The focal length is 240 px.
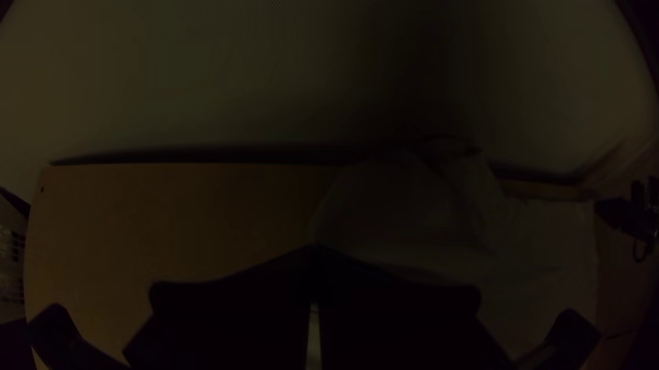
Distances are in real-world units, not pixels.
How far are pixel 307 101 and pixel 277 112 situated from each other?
24mm

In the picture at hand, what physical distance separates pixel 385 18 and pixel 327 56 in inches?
1.76

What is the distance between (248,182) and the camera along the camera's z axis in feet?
0.600

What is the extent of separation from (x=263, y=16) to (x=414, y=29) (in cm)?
9.1

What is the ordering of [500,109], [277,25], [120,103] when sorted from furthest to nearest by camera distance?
[500,109] > [120,103] > [277,25]

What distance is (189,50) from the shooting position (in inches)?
4.52

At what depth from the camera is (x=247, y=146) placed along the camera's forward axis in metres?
0.199

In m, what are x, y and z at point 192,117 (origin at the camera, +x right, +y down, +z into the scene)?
(-0.094, -0.055, 0.161)

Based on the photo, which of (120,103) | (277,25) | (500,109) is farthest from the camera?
(500,109)

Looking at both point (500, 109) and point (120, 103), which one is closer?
point (120, 103)

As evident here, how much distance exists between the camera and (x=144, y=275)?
0.450 ft

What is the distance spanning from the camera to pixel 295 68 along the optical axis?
13.7cm

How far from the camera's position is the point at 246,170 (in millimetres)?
188

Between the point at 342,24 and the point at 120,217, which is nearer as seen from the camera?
the point at 342,24

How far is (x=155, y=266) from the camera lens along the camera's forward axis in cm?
14.2

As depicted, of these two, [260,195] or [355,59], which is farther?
[260,195]

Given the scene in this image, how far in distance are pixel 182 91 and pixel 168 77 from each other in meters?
0.016

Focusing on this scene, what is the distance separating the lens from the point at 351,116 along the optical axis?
0.177 m

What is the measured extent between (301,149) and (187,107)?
0.339 ft

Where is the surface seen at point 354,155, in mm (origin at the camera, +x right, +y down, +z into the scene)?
(36, -30, 213)

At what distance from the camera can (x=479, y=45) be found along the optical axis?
4.51 inches

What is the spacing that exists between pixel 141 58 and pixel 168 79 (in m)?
0.027

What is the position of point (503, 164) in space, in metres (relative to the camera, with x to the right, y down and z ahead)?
(0.250, -0.031, 0.239)
